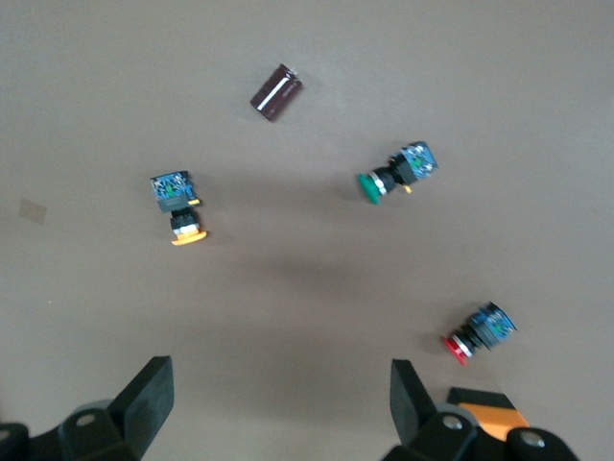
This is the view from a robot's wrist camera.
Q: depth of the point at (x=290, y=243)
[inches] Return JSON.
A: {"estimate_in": 17.3}
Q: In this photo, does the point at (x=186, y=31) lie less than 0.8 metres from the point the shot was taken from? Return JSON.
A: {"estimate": true}
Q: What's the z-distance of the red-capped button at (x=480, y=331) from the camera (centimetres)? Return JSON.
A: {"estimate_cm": 43.4}
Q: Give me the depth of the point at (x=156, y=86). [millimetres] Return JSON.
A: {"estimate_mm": 397}
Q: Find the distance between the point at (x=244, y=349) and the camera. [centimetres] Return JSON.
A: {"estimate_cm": 47.5}
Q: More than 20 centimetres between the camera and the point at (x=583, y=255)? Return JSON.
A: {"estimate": true}
